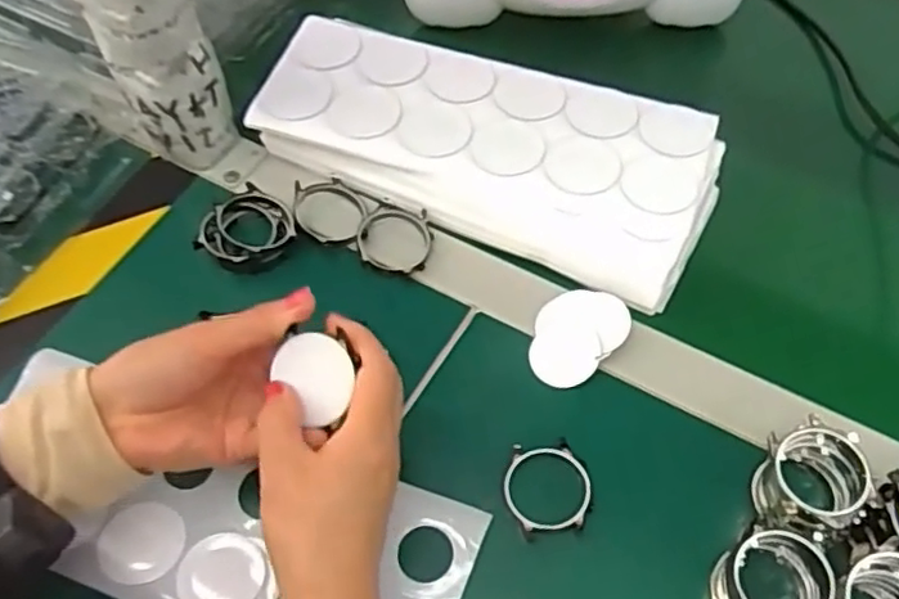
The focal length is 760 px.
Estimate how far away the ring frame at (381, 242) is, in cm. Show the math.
Edges: (354, 238), (433, 238)
True size ≈ 5.1 cm
Size in the image = 433 - 354 = 79 px
Depth = focal length * true size / size in the image = 760 * 5.1 / 79 = 49.1 cm
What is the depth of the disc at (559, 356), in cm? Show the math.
Edges: (528, 358), (601, 358)
True size ≈ 4.3 cm
Size in the image = 601 - 528 = 73 px
Depth = focal length * true size / size in the image = 760 * 4.3 / 73 = 44.8 cm
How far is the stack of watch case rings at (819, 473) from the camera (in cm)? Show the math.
Edges: (750, 484), (873, 483)
True size ≈ 6.2 cm
Size in the image = sqrt((873 - 750)^2 + (484 - 483)^2) = 123 px
Depth = focal length * true size / size in the image = 760 * 6.2 / 123 = 38.3 cm
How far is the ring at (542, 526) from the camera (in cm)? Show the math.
Edges: (547, 446), (547, 533)
True size ≈ 4.7 cm
Size in the image = 533 - 446 = 87 px
Depth = focal length * true size / size in the image = 760 * 4.7 / 87 = 41.1 cm
